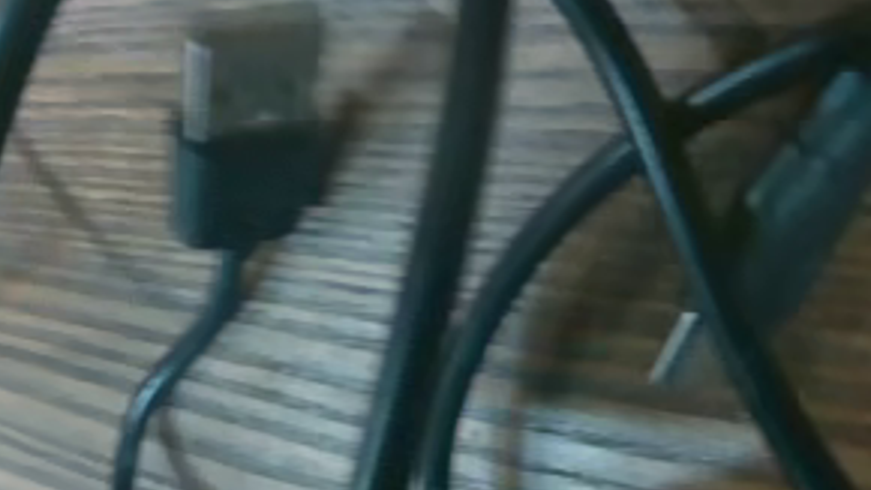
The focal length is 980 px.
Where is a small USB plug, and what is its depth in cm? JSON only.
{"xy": [250, 130], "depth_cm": 10.2}
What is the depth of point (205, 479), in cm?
14.4
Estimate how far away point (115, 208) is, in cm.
13.4
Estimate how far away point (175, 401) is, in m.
0.142
